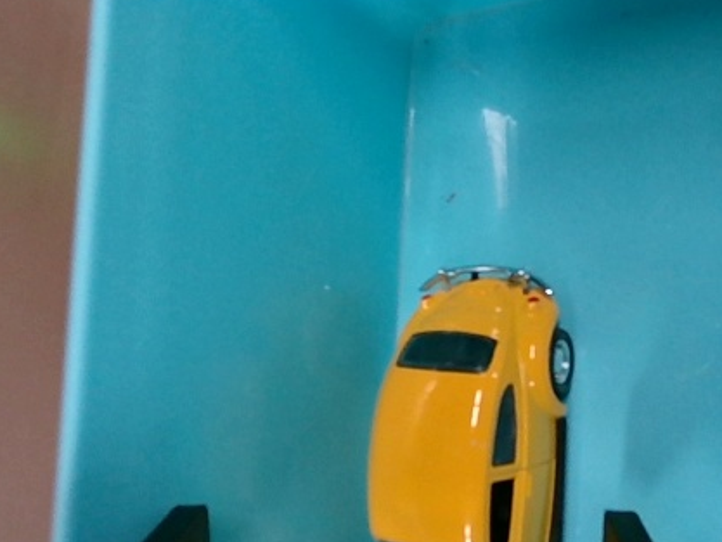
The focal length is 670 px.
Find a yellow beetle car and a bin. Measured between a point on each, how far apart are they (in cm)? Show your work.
Yellow beetle car: at (470, 480), depth ~ 15.7 cm
Bin: at (229, 210), depth ~ 15.7 cm
Difference across the image ~ 8.5 cm
Depth difference = 15.7 - 15.7 = 0.0 cm
Distance = sqrt(difference across the image**2 + depth difference**2) = sqrt(8.5**2 + 0.0**2) = 8.5 cm
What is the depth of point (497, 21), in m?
0.20
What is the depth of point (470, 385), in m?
0.16
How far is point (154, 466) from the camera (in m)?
0.14
